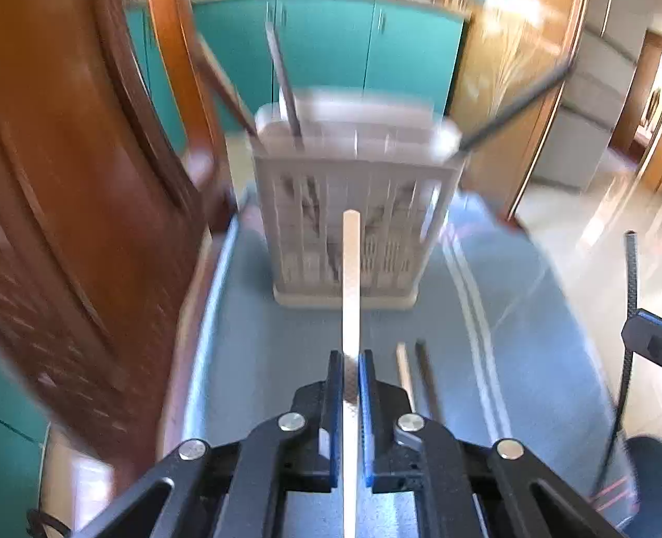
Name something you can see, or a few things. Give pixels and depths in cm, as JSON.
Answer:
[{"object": "table", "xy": [519, 363], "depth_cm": 25.2}, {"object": "pale chopstick", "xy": [351, 280], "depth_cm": 13.8}]

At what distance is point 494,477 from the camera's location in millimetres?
55

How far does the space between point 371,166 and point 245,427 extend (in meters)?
0.200

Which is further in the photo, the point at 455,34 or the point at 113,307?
the point at 455,34

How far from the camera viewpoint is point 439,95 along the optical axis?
1354 millimetres

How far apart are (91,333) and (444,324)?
0.277 m

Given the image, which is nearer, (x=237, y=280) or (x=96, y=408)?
(x=96, y=408)

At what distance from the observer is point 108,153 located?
0.136 metres

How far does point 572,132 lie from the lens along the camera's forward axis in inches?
49.56

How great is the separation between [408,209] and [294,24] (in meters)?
1.377

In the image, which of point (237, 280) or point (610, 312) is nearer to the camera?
point (237, 280)

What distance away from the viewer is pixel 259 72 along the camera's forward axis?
49.24 inches

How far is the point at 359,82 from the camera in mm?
1318

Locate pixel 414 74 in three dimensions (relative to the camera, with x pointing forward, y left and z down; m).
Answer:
(1.280, -0.381, -0.932)

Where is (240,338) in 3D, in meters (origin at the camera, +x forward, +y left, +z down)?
(0.253, 0.075, 0.056)

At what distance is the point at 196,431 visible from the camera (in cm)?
19.0

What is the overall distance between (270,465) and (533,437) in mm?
252

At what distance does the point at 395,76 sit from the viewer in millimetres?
1291
